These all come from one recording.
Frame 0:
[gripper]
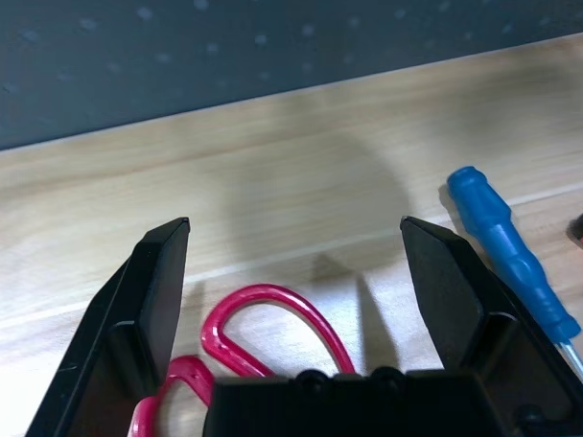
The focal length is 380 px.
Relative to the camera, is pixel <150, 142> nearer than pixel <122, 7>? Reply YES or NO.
NO
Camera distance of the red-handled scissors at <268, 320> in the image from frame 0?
17.2 centimetres
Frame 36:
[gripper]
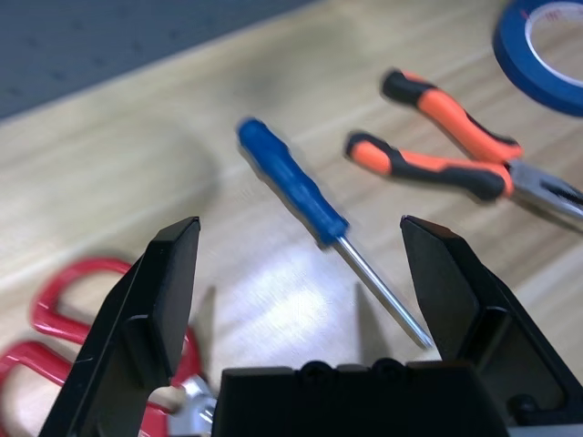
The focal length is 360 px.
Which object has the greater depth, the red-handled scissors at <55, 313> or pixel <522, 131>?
pixel <522, 131>
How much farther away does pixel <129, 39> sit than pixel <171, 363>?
12.6 centimetres
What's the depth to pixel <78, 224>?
19.4 centimetres
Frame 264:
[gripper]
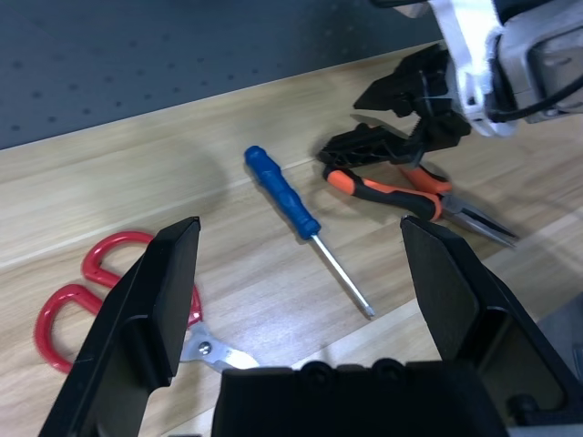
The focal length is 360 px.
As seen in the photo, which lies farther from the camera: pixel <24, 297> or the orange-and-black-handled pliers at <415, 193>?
the orange-and-black-handled pliers at <415, 193>
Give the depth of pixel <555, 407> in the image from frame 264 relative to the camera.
6.5 centimetres
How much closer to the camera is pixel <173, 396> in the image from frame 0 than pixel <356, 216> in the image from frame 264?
12.4 centimetres
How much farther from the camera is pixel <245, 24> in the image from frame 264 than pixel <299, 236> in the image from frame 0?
9.8 centimetres
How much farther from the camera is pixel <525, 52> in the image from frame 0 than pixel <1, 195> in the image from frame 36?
4.0 centimetres
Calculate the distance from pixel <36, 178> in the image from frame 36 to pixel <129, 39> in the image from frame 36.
9.9 centimetres
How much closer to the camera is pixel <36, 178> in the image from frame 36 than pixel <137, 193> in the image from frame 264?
6.7 centimetres
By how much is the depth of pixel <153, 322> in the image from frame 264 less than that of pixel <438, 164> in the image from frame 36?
12.6 centimetres
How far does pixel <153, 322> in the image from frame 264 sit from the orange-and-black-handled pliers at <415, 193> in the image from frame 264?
24.4 centimetres
